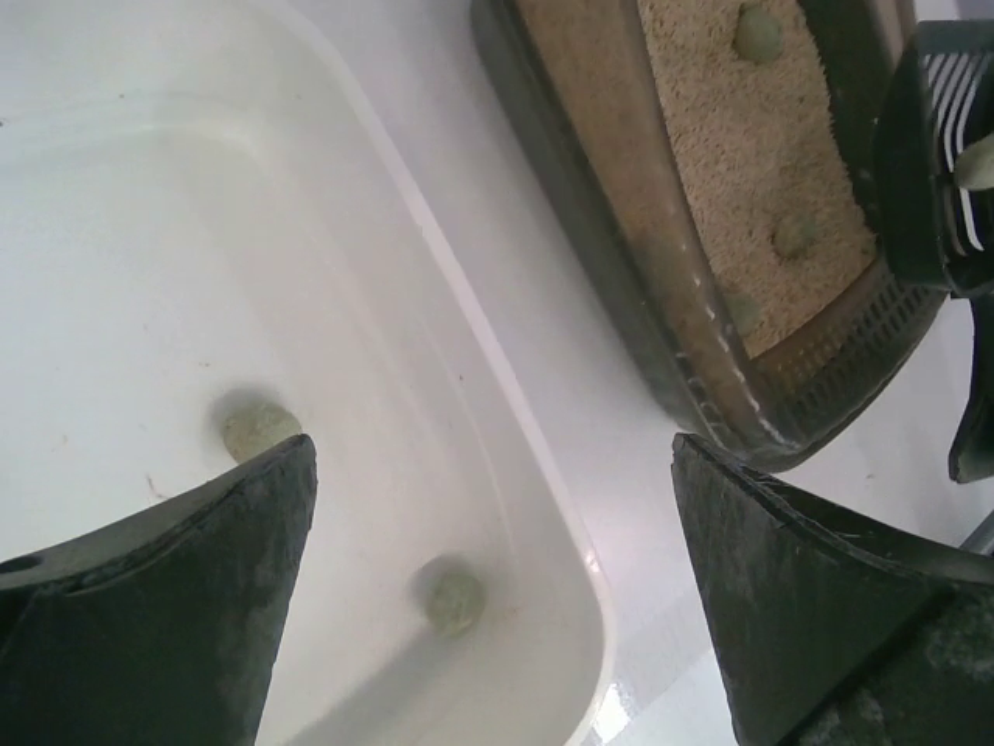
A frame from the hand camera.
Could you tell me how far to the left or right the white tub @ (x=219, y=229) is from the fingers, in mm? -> For the white tub @ (x=219, y=229): 125 mm to the left.
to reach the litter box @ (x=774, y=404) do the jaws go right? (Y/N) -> Y
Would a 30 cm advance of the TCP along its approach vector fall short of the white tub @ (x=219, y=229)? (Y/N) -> N
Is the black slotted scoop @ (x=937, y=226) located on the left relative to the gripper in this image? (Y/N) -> N
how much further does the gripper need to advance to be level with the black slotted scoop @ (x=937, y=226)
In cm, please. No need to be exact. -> Something like 12 cm.
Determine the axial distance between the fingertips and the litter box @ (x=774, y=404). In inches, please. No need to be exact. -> The litter box @ (x=774, y=404): 4 in.
